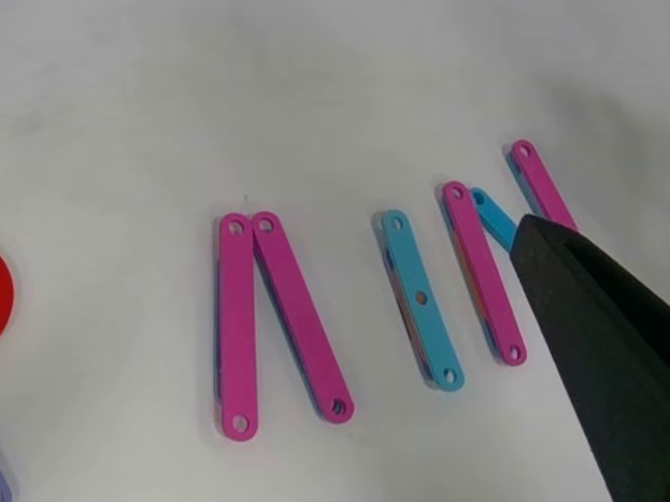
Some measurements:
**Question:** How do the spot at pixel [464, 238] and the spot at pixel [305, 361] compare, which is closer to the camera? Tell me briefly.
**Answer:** That would be the spot at pixel [305, 361].

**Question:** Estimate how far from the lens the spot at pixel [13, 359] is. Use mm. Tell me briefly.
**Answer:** Roughly 321 millimetres from the viewpoint.

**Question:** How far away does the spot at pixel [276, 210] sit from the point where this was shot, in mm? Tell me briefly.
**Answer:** Estimated at 431 millimetres.

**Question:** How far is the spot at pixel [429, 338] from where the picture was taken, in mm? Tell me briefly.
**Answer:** Its depth is about 438 millimetres.

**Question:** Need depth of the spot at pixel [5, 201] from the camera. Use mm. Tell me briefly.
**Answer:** Maybe 348 millimetres.

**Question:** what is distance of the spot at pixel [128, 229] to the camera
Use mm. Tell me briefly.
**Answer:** Roughly 377 millimetres.

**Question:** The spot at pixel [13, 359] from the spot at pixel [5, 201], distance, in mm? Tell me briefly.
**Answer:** My estimate is 87 millimetres.

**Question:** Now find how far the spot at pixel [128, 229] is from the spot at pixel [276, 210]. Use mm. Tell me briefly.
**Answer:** Estimated: 96 millimetres.

